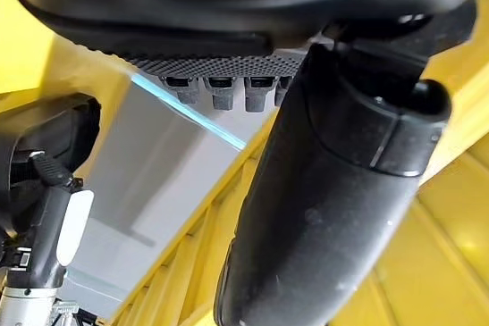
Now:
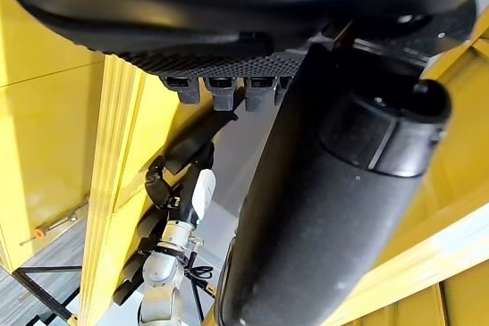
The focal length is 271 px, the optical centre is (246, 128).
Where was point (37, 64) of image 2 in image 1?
out of view
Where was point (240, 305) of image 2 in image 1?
on the gripper
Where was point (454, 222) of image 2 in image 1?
hidden
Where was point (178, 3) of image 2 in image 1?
on the gripper
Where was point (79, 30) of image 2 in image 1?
on the gripper
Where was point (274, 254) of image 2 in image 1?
on the gripper
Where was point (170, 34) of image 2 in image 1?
on the gripper
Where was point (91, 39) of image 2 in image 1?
on the gripper
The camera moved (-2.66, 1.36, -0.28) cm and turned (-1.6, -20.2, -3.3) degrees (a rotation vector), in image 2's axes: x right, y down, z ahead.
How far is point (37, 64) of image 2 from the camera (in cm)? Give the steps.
Same point in image 1: out of view, so can't triangulate
Depth by eye ≈ 55.5 cm
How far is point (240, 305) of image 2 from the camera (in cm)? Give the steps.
Same point in image 1: it moves with the camera, so can't triangulate
Depth by eye ≈ 9.3 cm
